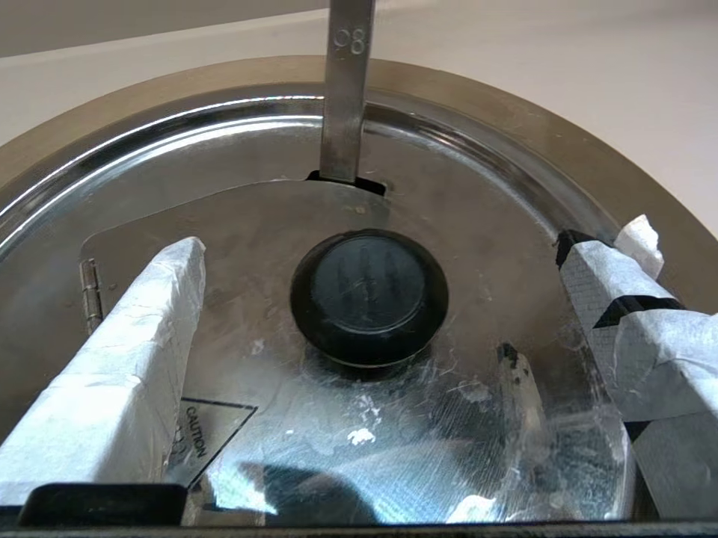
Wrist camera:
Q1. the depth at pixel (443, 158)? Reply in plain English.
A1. About 185 millimeters from the camera.

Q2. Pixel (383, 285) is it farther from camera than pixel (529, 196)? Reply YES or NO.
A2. NO

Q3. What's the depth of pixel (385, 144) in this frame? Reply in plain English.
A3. Approximately 189 millimeters.

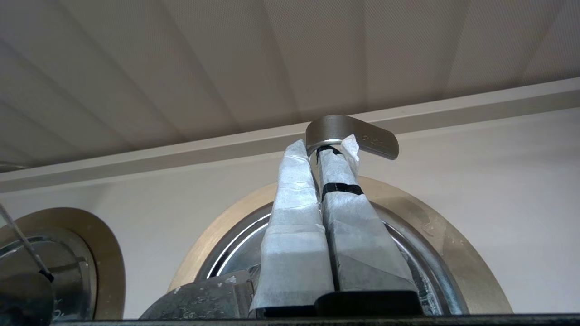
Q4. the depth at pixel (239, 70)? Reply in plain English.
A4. About 263 millimeters from the camera.

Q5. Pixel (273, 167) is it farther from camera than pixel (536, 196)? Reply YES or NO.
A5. YES

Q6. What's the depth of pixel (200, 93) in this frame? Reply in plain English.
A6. Approximately 287 millimeters.

